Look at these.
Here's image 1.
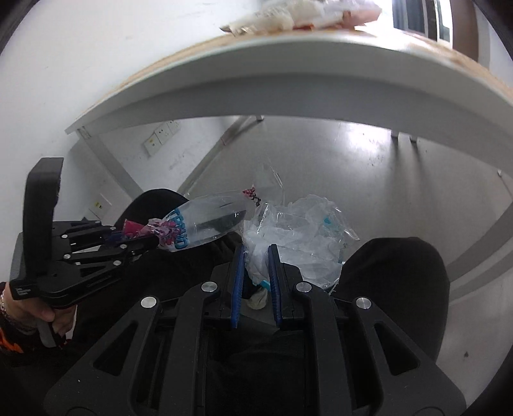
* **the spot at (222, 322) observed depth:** 66 mm
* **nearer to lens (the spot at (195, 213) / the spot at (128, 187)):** the spot at (195, 213)
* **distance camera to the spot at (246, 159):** 1187 mm
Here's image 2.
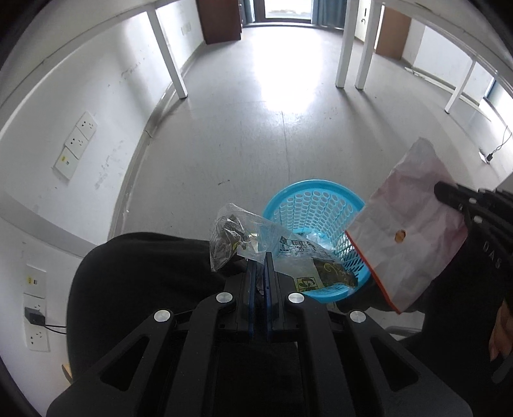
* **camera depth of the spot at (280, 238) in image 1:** 141 mm
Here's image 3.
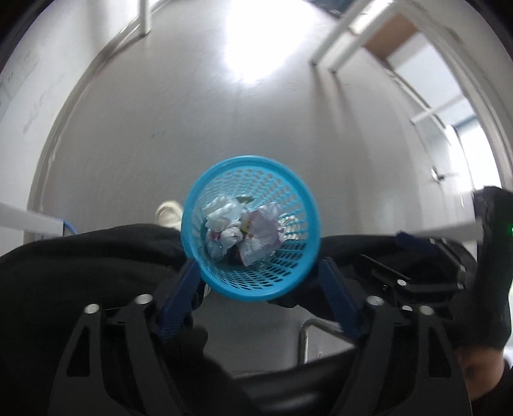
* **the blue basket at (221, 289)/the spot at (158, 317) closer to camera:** the spot at (158, 317)
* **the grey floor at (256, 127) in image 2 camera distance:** 888 mm
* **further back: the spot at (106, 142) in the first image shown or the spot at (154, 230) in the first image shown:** the spot at (106, 142) in the first image shown
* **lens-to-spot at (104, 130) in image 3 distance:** 492 mm
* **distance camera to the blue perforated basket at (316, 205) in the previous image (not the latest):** 508 mm
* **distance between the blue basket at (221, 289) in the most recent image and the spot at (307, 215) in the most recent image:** 229 mm
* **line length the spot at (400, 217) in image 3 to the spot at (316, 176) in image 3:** 602 mm
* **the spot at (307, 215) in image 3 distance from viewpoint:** 408 mm
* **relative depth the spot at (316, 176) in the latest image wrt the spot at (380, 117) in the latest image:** -301 mm
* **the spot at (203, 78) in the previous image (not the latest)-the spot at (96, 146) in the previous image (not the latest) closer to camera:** the spot at (96, 146) in the previous image (not the latest)
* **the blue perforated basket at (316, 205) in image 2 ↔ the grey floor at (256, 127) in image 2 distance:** 558 mm
